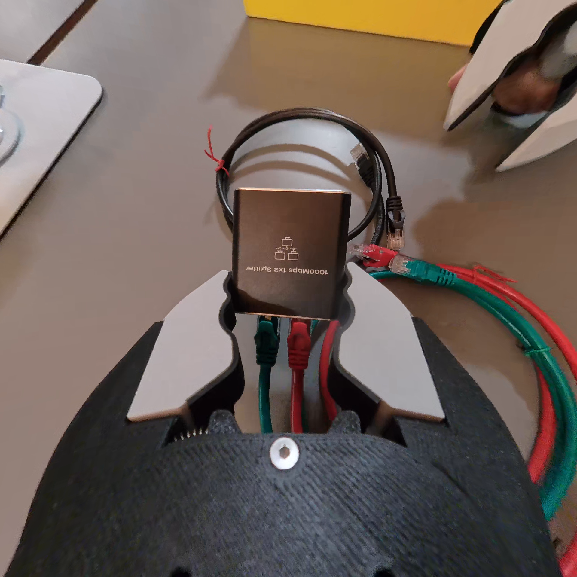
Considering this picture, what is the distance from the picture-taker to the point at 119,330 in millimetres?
179

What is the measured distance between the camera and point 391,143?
22.2cm

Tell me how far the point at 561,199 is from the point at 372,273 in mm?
173

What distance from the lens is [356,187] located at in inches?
8.25

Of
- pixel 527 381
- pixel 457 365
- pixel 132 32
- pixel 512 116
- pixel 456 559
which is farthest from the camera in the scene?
pixel 132 32

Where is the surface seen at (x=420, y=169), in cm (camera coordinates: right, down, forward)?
(11.6, -10.5, 21.2)

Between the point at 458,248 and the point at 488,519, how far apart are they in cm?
18.8

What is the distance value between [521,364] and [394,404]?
0.16m

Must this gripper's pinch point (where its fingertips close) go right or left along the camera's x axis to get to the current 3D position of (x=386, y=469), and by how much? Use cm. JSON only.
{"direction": "right", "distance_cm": 2.1}

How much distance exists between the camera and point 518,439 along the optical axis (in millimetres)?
148

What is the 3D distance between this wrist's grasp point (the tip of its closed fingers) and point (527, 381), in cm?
17.3

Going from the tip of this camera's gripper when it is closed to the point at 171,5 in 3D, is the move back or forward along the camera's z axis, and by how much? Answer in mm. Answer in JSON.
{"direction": "forward", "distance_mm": 154}

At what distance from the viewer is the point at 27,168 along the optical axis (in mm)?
224

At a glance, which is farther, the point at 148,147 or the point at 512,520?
the point at 148,147

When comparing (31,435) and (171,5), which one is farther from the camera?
(171,5)

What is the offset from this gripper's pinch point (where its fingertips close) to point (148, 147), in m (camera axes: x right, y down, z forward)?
(-0.132, -0.125, 0.087)

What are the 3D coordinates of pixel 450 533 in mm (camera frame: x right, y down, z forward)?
(27, 41, 40)

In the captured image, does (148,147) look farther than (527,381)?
Yes

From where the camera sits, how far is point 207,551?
1.51 inches

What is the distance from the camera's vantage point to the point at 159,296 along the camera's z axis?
18.6 cm

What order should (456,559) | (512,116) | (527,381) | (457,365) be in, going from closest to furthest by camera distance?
(456,559) → (457,365) → (527,381) → (512,116)

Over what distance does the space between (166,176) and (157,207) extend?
0.108ft

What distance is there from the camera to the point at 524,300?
6.43 inches

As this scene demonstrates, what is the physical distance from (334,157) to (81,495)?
249 mm

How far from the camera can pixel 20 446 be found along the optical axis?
0.516ft

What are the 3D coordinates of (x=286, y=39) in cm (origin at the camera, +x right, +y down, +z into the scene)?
(-0.2, -28.0, 27.1)

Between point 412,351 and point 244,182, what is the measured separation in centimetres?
19.5
